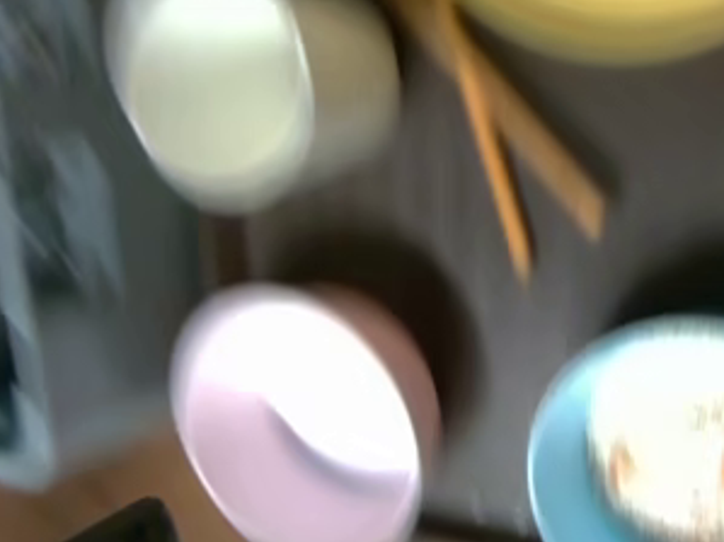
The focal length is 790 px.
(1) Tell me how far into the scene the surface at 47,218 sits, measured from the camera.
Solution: About 0.331 m
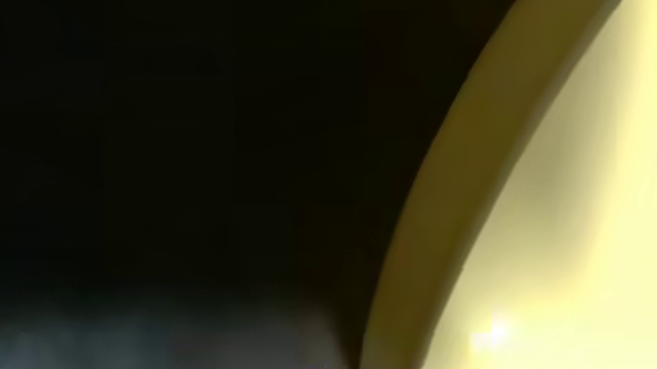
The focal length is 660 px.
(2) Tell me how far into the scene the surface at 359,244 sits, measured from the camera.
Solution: About 0.111 m
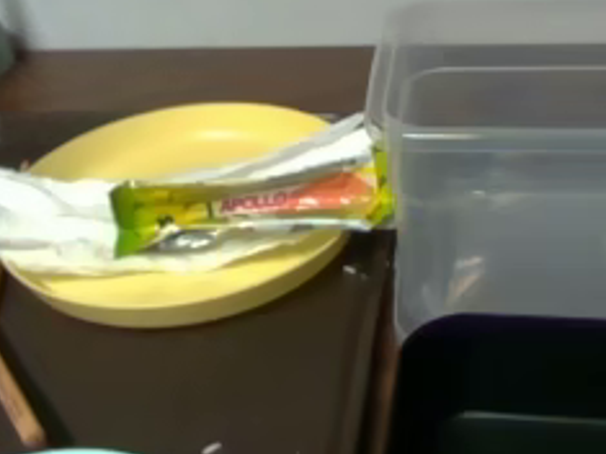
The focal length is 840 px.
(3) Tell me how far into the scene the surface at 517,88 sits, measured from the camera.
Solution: About 0.401 m
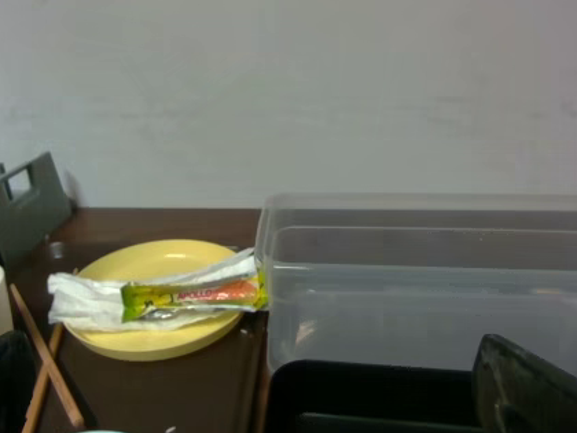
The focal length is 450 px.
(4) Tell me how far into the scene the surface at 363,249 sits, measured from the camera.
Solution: About 0.437 m
